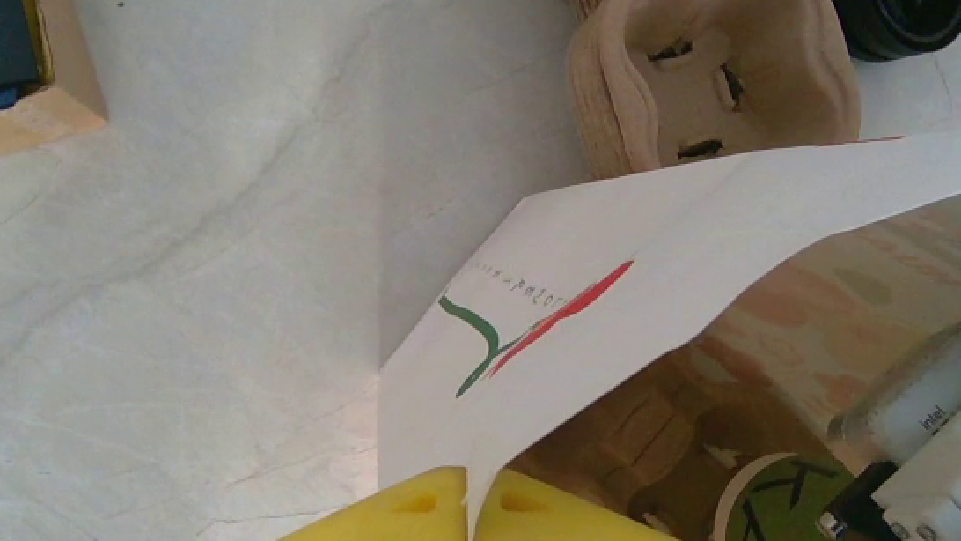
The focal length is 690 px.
Centering the tool tip on the box seen at x=67, y=108 calls for a sideways translation of one hundred sixty-two millimetres to the left.
The forward offset of the box seen at x=67, y=108 from the gripper's fingertips along the approach axis is two hundred ten millimetres.
